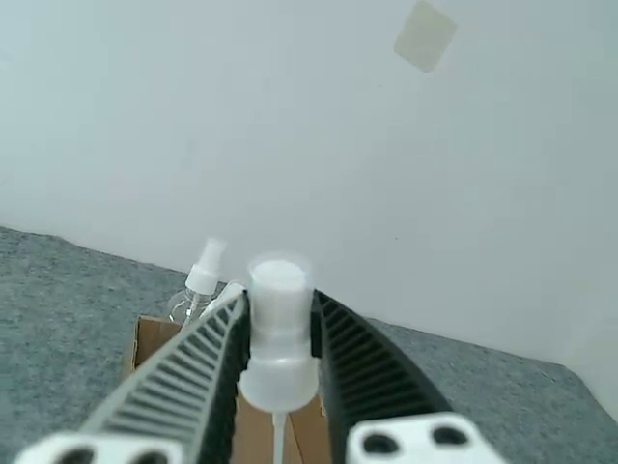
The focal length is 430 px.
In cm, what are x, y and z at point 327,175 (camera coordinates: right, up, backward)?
(2.5, 7.4, -54.8)

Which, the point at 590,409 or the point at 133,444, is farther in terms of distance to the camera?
the point at 590,409

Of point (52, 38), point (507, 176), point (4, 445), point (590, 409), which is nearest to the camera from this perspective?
point (4, 445)

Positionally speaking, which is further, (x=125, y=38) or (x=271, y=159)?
(x=271, y=159)

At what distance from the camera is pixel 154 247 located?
1.788ft

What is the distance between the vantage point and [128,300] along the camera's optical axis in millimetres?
473

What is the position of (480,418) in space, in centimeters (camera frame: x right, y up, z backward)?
(21.7, -23.0, -54.9)

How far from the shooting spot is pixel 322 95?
50.4 cm

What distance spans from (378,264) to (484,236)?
0.162 m

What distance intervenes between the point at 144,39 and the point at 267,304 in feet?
1.367

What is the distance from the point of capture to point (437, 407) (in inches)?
3.28

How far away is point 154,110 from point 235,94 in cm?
8.8

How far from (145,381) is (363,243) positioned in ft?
1.723

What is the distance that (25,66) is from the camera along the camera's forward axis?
1.419 ft

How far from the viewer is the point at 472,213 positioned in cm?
61.3

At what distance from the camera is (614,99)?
575mm

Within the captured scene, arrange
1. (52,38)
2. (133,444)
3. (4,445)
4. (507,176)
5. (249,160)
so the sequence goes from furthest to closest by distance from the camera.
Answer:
(507,176), (249,160), (52,38), (4,445), (133,444)

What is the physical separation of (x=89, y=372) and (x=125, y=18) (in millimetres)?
337

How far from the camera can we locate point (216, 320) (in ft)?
0.371

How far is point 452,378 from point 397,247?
19.7 cm

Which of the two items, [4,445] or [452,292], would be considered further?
[452,292]

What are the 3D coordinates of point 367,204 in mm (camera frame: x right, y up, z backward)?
(79, 40, -577)

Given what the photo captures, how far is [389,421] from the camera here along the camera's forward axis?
0.080 m
